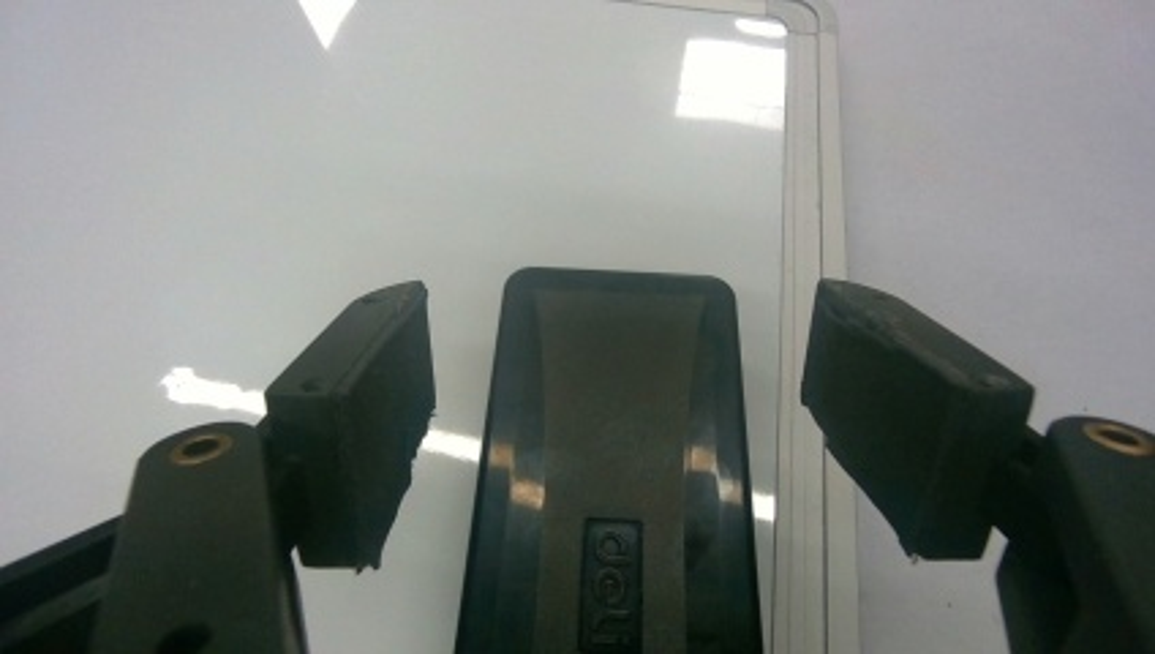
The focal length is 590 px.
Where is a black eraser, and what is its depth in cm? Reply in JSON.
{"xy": [611, 450], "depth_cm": 10.8}
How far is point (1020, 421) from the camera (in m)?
0.069
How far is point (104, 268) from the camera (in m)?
0.165
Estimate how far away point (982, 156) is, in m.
0.198
